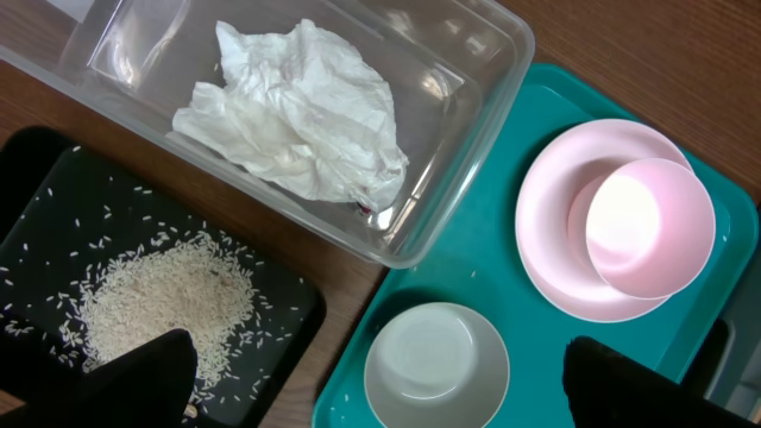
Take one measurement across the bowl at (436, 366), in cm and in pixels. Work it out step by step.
True size ≈ 12.2 cm
Opposite edges: (365, 365), (508, 365)
Size in pixels = 508 - 365 = 143 px
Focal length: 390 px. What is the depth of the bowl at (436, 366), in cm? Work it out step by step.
Depth = focal length * true size / size in pixels = 390 * 12.2 / 143 = 33.3 cm
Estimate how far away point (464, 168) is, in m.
0.257
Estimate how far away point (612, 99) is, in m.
0.373
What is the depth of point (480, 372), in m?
0.347
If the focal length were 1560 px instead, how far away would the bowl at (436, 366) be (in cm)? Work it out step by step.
Depth = focal length * true size / size in pixels = 1560 * 12.2 / 143 = 133.1 cm
